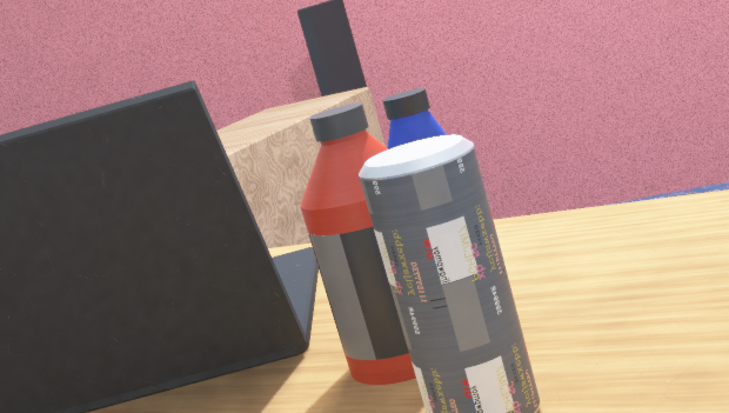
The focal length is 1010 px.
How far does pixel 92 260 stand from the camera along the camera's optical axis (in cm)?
56.0

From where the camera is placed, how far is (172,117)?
1.654ft

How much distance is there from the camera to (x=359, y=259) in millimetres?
536

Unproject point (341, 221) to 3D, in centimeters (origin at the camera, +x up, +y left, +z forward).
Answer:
(-0.8, 1.2, 53.3)

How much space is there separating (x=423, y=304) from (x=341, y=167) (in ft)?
0.397

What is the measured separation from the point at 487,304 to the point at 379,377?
0.432ft

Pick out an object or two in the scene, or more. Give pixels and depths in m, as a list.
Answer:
- can (450,288): 0.436 m
- laptop (88,262): 0.561 m

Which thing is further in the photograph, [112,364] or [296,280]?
[296,280]

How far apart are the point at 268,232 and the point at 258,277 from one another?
50.60 inches

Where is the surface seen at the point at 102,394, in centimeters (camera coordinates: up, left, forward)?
(-11.8, 16.4, 63.8)

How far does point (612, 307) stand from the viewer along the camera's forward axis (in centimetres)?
56.9

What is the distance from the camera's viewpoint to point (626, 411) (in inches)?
17.65

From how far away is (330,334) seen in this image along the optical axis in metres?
0.659

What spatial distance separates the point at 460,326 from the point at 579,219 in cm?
33.8

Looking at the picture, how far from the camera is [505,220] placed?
808mm

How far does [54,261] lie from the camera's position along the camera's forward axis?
21.93 inches

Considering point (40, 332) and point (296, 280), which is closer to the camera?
point (40, 332)
